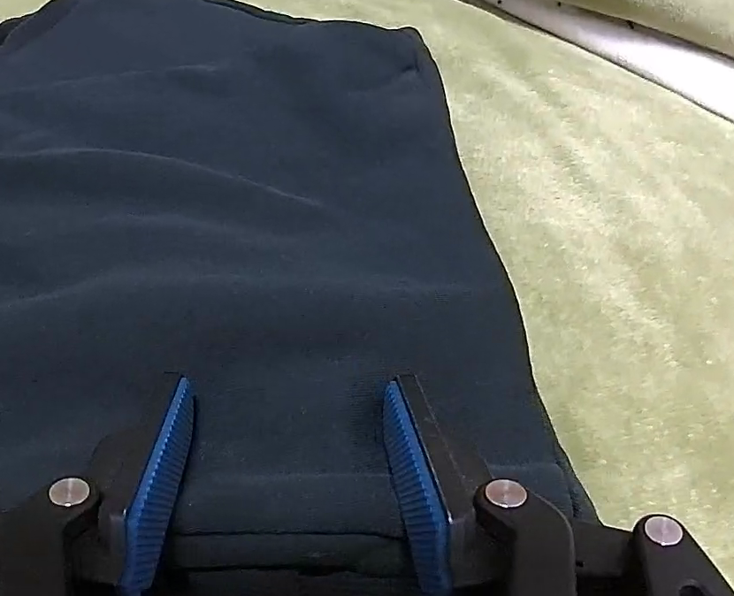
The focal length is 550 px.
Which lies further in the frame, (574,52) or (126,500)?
(574,52)

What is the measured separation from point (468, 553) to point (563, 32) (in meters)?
0.359

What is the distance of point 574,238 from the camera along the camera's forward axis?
203 mm

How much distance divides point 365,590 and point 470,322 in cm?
7.7

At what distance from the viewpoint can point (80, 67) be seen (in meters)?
0.215

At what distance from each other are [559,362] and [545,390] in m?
0.012

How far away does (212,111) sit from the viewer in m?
0.201

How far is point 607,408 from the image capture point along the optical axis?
15.8 centimetres

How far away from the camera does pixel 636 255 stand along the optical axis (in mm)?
203

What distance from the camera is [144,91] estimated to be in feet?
0.667

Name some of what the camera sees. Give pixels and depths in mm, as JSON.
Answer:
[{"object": "sweatshirt", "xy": [68, 216], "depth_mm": 152}]

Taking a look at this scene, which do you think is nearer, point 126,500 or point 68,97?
point 126,500

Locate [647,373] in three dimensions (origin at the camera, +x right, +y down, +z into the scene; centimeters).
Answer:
(9.7, 2.7, 16.9)

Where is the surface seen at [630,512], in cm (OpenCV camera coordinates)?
(7.9, 6.3, 13.8)

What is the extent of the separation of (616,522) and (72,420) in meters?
0.148

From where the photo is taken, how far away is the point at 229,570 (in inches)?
3.89

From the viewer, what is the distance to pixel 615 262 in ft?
0.653

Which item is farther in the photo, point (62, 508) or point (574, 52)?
point (574, 52)
